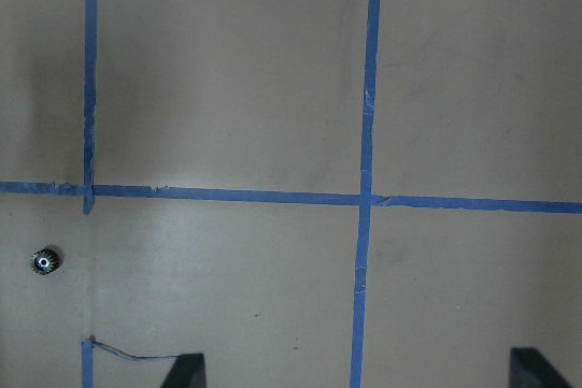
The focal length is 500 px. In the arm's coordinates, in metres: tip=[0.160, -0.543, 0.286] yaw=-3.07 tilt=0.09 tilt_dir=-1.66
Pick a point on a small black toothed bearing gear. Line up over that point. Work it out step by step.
Small black toothed bearing gear: at (46, 259)
Going straight down, the gripper lands at: (327, 237)
Gap right in the image ≈ -0.251 m
Gap up in the image ≈ -0.012 m
Image right, in the arm's axes = (cos(yaw), sin(yaw)) = (cos(-3.07), sin(-3.07)) = (-0.997, -0.072)
Image up, in the arm's axes = (-sin(yaw), cos(yaw)) = (0.072, -0.997)
Move = gap right · image right + gap up · image up = -0.251 · (-0.997, -0.072) + (-0.012) · (0.072, -0.997) = (0.249, 0.030) m
Goal = tip + move = (0.160, -0.543) + (0.249, 0.030) = (0.409, -0.513) m
Length of the move = √(0.249² + 0.030²) = 0.251 m
Already lined up (within 0.02 m)? 0.251 ≥ 0.02, so no
